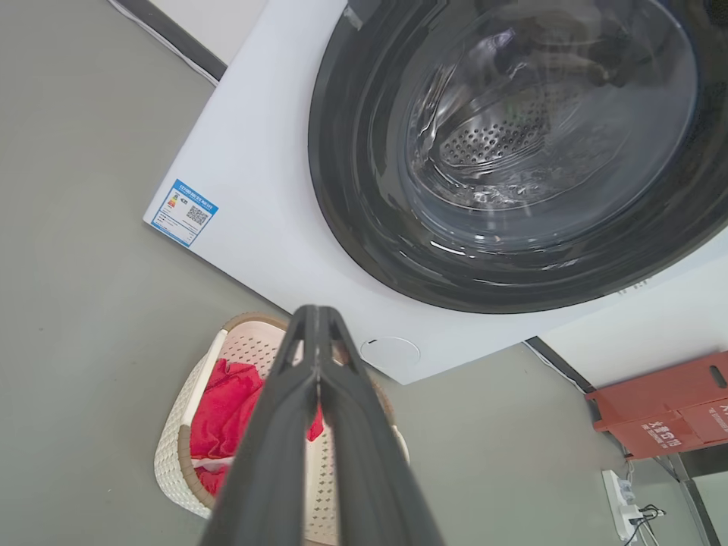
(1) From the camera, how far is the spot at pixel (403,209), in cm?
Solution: 51.6 centimetres
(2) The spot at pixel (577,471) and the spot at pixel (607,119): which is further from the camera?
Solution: the spot at pixel (577,471)
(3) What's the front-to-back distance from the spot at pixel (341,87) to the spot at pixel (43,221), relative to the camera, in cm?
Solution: 9.8 centimetres
